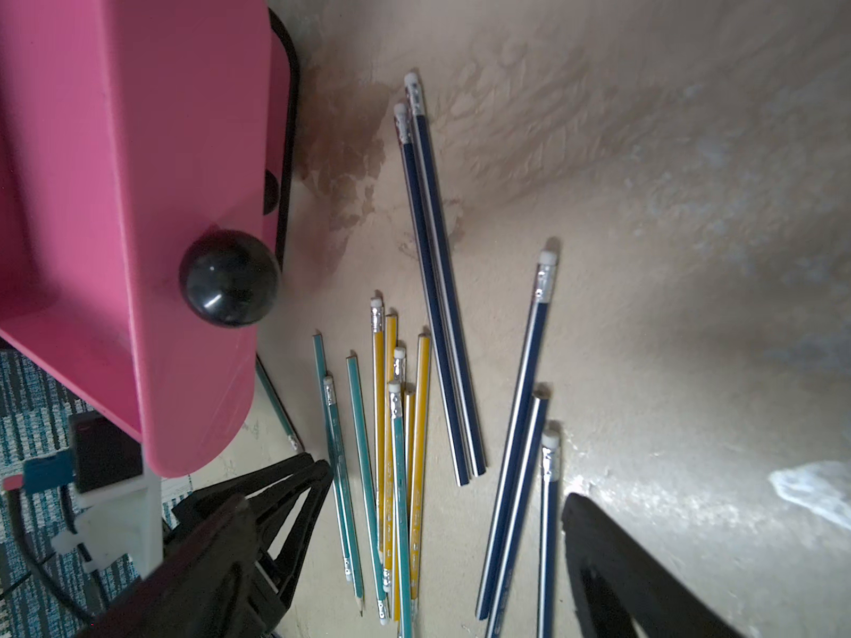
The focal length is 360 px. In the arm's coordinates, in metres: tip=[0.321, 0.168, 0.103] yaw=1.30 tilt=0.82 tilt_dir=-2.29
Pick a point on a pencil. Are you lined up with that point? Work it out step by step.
Pencil: pixel (351, 360)
Spot straight below the gripper: (547, 419)
Gap right in the picture: about -0.138 m
Gap up in the picture: about -0.001 m
Picture right, in the arm's axes = (cos(yaw), sin(yaw)) = (cos(1.30), sin(1.30)) = (0.267, 0.964)
Picture up, in the arm's axes = (-sin(yaw), cos(yaw)) = (-0.964, 0.267)
Move = gap right * picture right + gap up * picture up = -0.138 * (0.267, 0.964) + (-0.001) * (-0.964, 0.267) = (-0.036, -0.133) m
New position = tip + move = (0.321, 0.168) + (-0.036, -0.133) = (0.285, 0.035) m
Distance to move = sqrt((-0.036)^2 + (-0.133)^2) = 0.138 m
Lined up (within 0.02 m)? 0.138 >= 0.02, so no
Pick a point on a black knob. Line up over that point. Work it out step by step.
Black knob: pixel (227, 267)
Spot straight below the gripper: (547, 419)
Gap right in the picture: about -0.060 m
Gap up in the picture: about 0.061 m
Picture right, in the arm's axes = (cos(yaw), sin(yaw)) = (cos(1.30), sin(1.30)) = (0.267, 0.964)
Picture up, in the arm's axes = (-sin(yaw), cos(yaw)) = (-0.964, 0.267)
Move = gap right * picture right + gap up * picture up = -0.060 * (0.267, 0.964) + 0.061 * (-0.964, 0.267) = (-0.075, -0.042) m
New position = tip + move = (0.321, 0.168) + (-0.075, -0.042) = (0.246, 0.126) m
Distance to move = sqrt((-0.075)^2 + (-0.042)^2) = 0.086 m
Lined up to begin with (within 0.02 m)? 0.086 >= 0.02, so no
